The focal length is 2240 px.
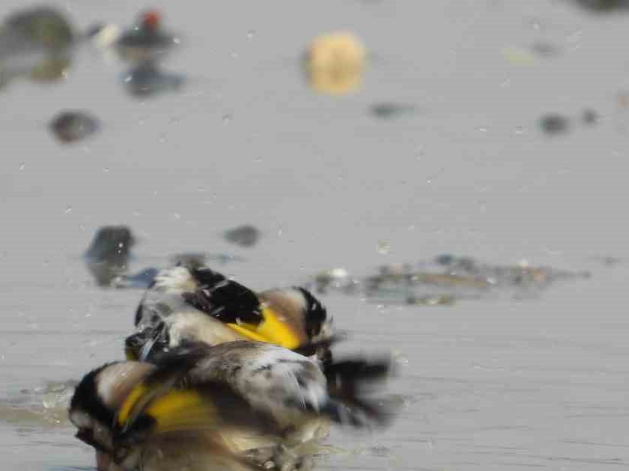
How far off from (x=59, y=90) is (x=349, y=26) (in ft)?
8.78

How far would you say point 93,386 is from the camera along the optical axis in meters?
6.49

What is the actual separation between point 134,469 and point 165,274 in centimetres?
99

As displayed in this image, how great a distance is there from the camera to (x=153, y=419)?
627 centimetres

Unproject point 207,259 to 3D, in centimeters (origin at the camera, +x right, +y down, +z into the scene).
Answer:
(-45, 10, 939)

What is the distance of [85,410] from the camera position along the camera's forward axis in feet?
21.2

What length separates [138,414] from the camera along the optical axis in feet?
20.7

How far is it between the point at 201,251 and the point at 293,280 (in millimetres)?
683

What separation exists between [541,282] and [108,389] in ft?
10.1

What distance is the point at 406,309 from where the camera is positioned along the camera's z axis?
876 cm

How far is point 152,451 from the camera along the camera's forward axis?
6323 mm

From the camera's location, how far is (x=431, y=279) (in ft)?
30.0

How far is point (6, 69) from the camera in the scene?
540 inches

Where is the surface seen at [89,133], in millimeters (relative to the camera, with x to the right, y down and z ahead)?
(-1184, -538, 11837)

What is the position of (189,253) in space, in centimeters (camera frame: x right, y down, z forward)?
(-53, 8, 953)

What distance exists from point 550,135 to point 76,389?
5.76 meters

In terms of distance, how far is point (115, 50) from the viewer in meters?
14.2

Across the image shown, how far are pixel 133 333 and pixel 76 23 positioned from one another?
24.9 ft
